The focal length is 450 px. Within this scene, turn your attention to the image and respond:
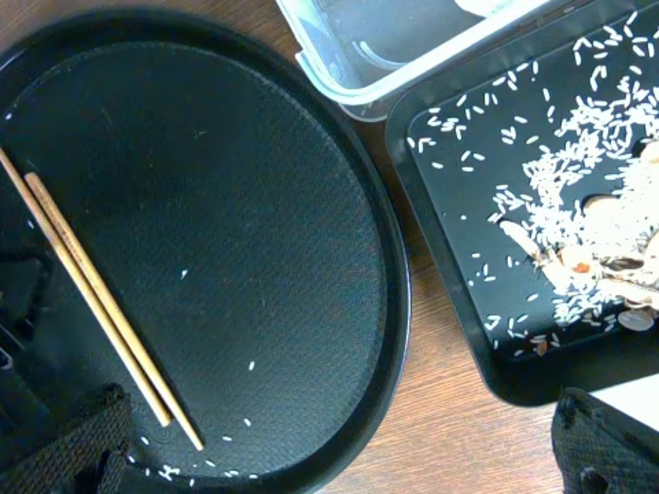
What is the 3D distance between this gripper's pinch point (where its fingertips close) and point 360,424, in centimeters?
23.0

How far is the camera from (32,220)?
343 millimetres

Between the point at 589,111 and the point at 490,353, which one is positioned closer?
the point at 589,111

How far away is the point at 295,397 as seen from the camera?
1.058 feet

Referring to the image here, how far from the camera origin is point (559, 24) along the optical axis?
228 mm

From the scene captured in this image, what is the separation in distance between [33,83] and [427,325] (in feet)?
1.06

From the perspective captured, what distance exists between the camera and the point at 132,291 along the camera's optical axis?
1.104 feet

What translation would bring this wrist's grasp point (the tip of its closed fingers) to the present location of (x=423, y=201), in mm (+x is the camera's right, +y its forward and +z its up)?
(56, 178, 63)

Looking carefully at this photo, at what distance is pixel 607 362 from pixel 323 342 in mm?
174

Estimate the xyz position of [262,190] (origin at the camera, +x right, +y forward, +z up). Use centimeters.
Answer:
(-4.4, 29.7, 3.8)

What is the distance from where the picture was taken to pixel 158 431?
35.8cm

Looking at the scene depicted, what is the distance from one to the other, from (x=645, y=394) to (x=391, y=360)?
6.14 inches

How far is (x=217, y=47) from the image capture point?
28.0 cm

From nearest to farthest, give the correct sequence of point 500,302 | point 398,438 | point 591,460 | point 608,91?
1. point 591,460
2. point 608,91
3. point 500,302
4. point 398,438

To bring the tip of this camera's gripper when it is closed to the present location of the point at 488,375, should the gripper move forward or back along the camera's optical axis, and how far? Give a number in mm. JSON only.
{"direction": "forward", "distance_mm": 168}

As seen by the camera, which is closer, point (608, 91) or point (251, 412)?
point (608, 91)

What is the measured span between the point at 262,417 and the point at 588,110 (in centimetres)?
29.4

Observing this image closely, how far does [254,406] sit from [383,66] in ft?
0.83

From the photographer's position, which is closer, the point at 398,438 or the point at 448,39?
the point at 448,39

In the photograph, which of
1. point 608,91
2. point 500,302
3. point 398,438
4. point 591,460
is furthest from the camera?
point 398,438

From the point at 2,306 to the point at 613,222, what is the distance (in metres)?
0.35

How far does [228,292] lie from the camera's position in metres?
0.32

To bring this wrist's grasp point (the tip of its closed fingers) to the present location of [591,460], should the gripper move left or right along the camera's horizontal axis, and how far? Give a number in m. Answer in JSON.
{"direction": "right", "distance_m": 0.046}

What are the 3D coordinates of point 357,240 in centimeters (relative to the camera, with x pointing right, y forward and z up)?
(1.8, 28.9, 0.4)

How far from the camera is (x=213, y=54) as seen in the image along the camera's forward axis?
28.4 centimetres

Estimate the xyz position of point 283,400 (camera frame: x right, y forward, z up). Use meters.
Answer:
(-0.033, 0.325, -0.112)

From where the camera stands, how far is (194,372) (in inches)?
13.34
